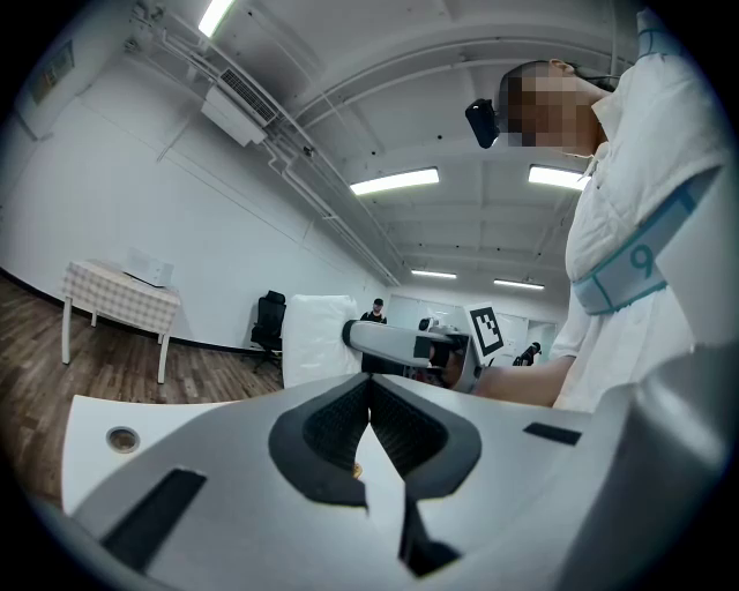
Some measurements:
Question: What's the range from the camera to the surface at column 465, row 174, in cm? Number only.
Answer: 236

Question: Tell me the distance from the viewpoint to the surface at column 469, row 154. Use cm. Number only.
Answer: 189

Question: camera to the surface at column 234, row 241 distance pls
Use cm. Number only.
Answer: 214

